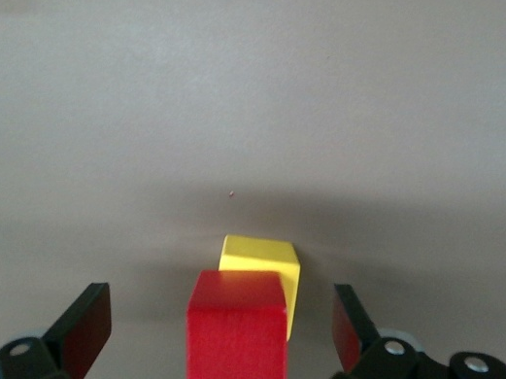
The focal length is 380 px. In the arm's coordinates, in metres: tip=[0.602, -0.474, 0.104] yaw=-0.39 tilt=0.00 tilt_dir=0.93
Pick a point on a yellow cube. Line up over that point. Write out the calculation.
Yellow cube: pixel (266, 265)
Spot straight below the gripper: (232, 221)
Error right in the picture ≈ 0.023 m
Error up in the picture ≈ -0.016 m
Picture right, in the arm's axes = (cos(yaw), sin(yaw)) = (cos(-0.39), sin(-0.39)) = (0.925, -0.380)
Picture up, in the arm's axes = (-sin(yaw), cos(yaw)) = (0.380, 0.925)
Move = error right · picture right + error up · picture up = 0.023 · (0.925, -0.380) + (-0.016) · (0.380, 0.925) = (0.015, -0.024) m
Target = tip + move = (0.602, -0.474) + (0.015, -0.024) = (0.617, -0.498) m
Length of the move = √(0.015² + (-0.024)²) = 0.028 m
Lined up before moving (within 0.02 m)? 0.028 ≥ 0.02, so no
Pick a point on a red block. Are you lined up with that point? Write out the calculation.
Red block: pixel (234, 326)
Spot straight below the gripper: (232, 221)
Error right in the picture ≈ 0.004 m
Error up in the picture ≈ -0.025 m
Picture right, in the arm's axes = (cos(yaw), sin(yaw)) = (cos(-0.39), sin(-0.39)) = (0.925, -0.380)
Picture up, in the arm's axes = (-sin(yaw), cos(yaw)) = (0.380, 0.925)
Move = error right · picture right + error up · picture up = 0.004 · (0.925, -0.380) + (-0.025) · (0.380, 0.925) = (-0.006, -0.025) m
Target = tip + move = (0.602, -0.474) + (-0.006, -0.025) = (0.596, -0.499) m
Length of the move = √((-0.006)² + (-0.025)²) = 0.026 m
Lined up (within 0.02 m)? 0.026 ≥ 0.02, so no
